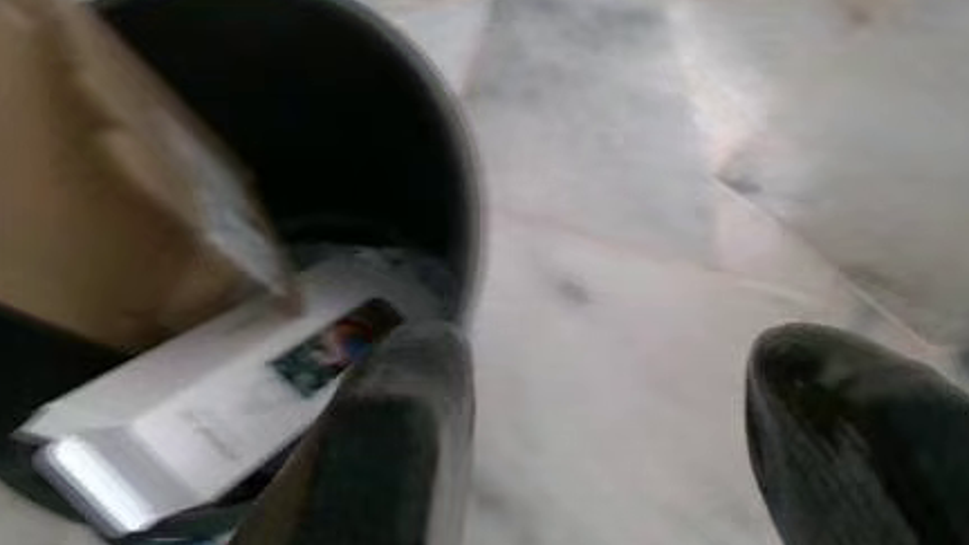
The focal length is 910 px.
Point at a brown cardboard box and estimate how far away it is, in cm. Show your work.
Location: (34, 167)
Edge pixels: (1, 301), (163, 86)
Apparent span = sqrt((163 - 1)**2 + (301 - 86)**2) = 269 px
Physical span ~ 14.9 cm
Depth = focal length * physical span / apparent span = 910 * 14.9 / 269 = 50.4 cm
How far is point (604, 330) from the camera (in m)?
0.713
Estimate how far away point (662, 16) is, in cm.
77.3
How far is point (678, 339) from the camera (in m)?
0.708
